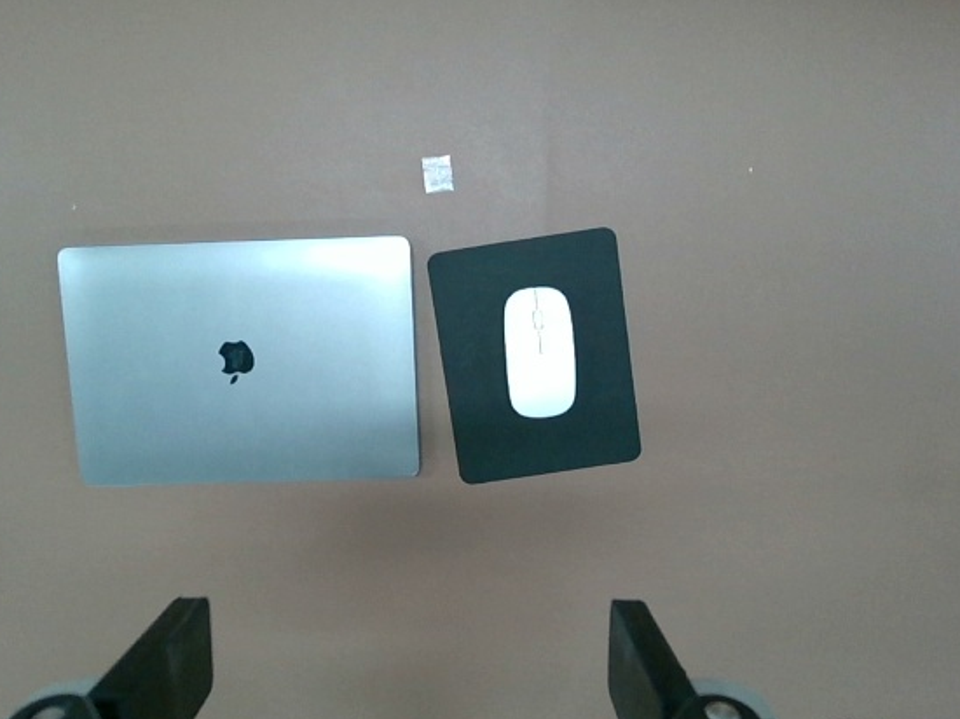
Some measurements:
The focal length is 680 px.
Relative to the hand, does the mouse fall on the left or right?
right
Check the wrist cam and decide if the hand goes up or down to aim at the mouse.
up
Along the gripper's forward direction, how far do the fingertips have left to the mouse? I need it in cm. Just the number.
43.2
